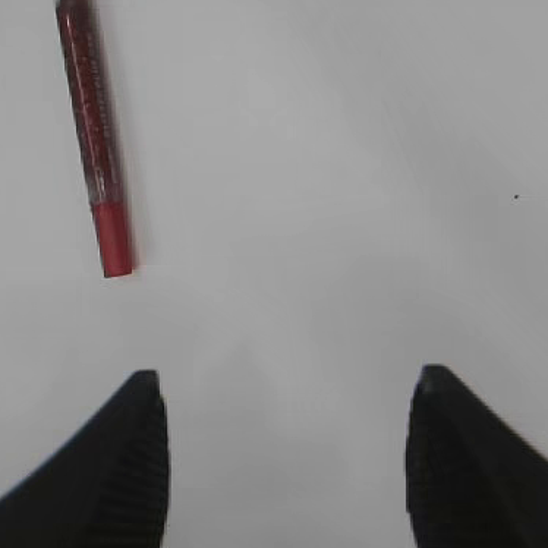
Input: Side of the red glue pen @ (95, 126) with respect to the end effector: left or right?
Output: Left.
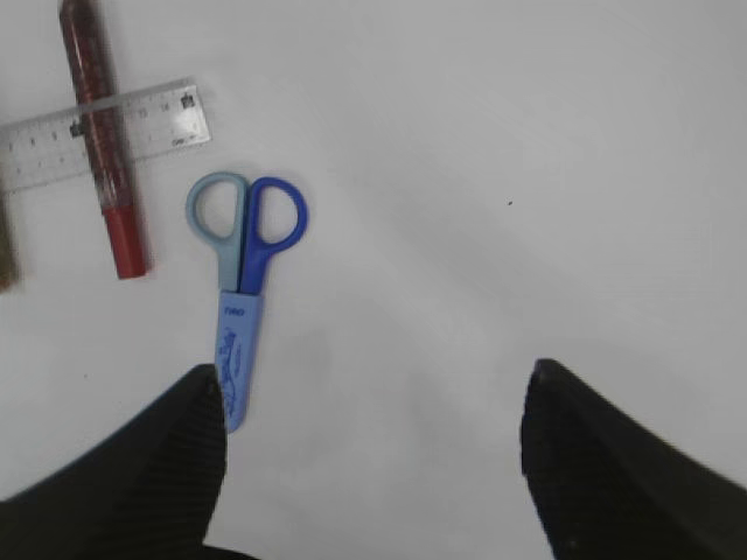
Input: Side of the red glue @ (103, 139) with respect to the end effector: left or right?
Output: Left.
